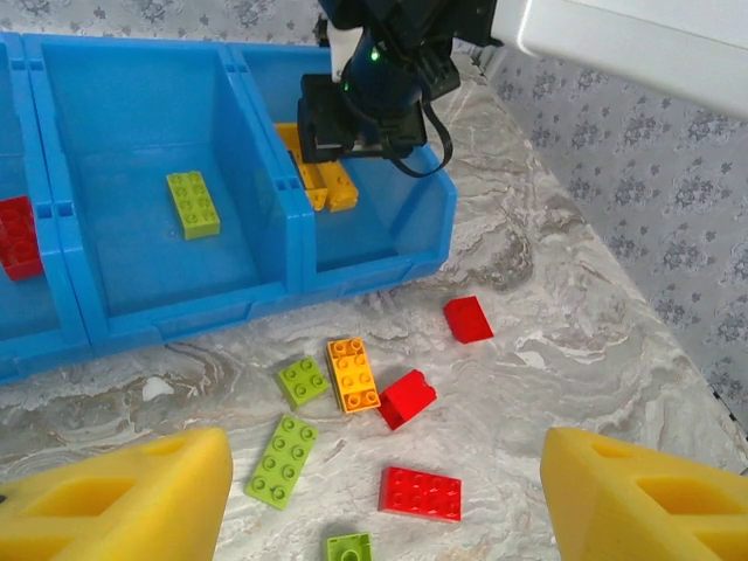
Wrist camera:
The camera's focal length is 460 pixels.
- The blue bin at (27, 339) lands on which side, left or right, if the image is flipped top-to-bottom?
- left
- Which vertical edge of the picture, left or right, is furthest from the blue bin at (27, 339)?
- right
